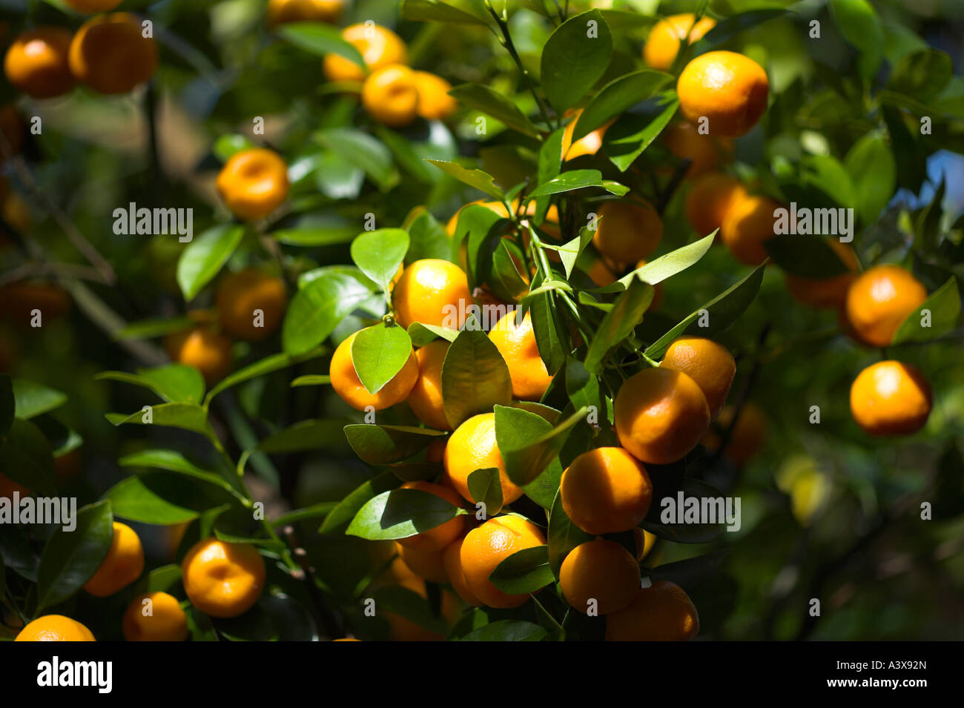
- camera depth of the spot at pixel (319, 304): 0.592 m
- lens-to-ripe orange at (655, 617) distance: 0.498 m
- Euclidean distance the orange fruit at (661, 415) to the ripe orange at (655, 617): 0.097 m
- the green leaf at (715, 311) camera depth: 0.507 m
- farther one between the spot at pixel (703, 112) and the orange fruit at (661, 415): The spot at pixel (703, 112)
